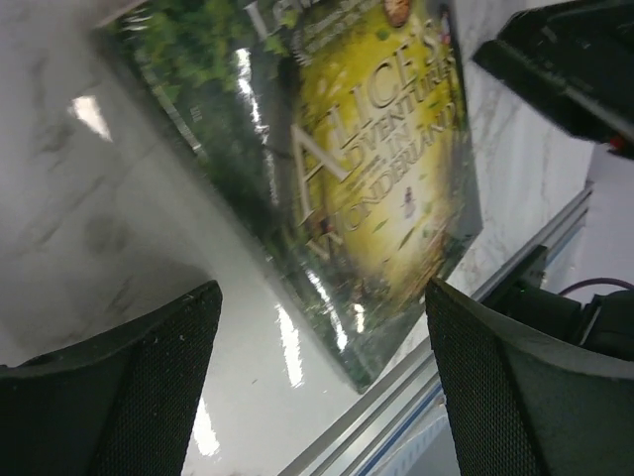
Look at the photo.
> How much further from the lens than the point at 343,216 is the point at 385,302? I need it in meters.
0.045 m
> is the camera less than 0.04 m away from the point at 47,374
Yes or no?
no
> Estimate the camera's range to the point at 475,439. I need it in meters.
0.101 m
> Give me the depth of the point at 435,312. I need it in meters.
0.135 m
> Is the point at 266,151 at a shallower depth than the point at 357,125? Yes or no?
yes
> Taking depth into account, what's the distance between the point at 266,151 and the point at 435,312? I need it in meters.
0.081 m
